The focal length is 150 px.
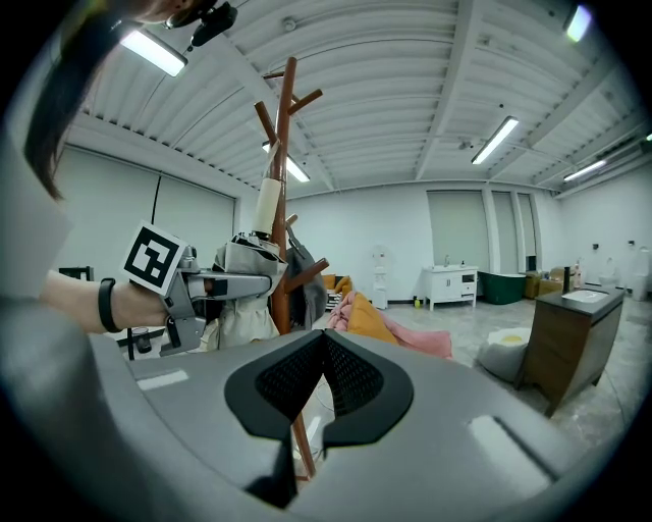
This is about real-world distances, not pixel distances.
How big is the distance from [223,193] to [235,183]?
36.8 cm

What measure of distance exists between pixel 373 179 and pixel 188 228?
381.5 centimetres

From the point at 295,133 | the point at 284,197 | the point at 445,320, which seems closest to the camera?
the point at 284,197

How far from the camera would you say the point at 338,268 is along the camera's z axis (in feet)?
11.167

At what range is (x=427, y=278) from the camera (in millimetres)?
2685

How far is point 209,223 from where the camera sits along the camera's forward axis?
264.8 centimetres

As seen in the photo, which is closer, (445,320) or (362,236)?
(445,320)

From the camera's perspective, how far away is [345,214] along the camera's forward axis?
3.396 metres

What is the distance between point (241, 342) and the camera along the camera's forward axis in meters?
0.182

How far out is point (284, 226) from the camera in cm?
27.6

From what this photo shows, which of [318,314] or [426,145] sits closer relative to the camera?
[318,314]

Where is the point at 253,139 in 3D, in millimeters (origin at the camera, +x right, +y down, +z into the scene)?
(-1098, -1733, 1856)

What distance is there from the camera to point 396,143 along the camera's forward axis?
2.008 metres

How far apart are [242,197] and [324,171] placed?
1.963 meters

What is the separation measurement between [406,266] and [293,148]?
306.0 centimetres

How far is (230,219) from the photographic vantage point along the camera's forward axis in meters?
3.140

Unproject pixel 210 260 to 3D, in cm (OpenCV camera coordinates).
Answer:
(-238.1, 11.6, 271.9)

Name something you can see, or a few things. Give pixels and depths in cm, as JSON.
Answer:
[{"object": "umbrella", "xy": [235, 305], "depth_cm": 19.4}]
